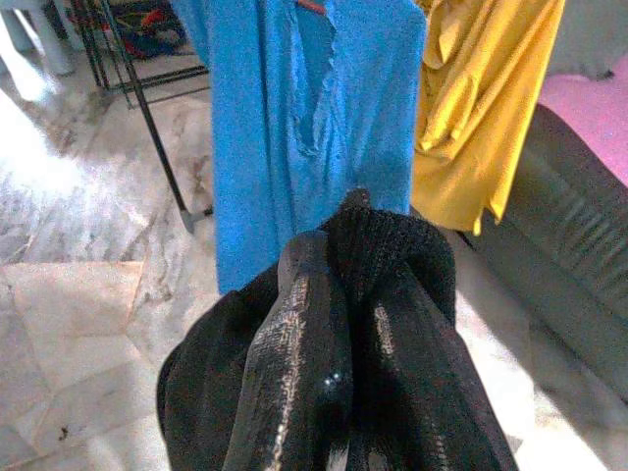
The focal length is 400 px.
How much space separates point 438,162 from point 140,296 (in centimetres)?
72.9

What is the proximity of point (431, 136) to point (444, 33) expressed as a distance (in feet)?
0.58

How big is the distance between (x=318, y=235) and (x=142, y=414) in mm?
837

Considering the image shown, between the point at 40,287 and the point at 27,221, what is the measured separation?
0.24 metres

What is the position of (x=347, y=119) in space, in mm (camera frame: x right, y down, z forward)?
(41, -152, 522)

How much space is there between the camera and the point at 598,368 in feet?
2.62

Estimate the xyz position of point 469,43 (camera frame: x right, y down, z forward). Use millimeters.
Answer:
(248, -311, 642)

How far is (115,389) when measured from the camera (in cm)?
79.7

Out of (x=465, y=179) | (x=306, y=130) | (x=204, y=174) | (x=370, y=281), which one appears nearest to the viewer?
(x=370, y=281)

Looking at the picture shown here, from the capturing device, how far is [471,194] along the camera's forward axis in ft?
2.62

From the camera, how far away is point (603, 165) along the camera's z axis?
2.106 feet

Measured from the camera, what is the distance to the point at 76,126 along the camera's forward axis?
53.37 inches

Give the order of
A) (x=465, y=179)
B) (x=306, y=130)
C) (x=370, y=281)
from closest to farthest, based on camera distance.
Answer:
(x=370, y=281)
(x=306, y=130)
(x=465, y=179)

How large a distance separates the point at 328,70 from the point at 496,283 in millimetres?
740

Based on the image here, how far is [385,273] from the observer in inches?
2.88

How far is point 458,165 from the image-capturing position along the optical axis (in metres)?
0.78

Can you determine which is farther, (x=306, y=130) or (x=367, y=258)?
(x=306, y=130)

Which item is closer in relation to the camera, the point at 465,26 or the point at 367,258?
the point at 367,258

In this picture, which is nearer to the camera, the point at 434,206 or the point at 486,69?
the point at 486,69

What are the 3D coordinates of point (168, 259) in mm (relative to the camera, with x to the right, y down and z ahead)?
(-372, 60, 1002)

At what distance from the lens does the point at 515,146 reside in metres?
0.70

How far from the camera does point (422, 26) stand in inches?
16.54
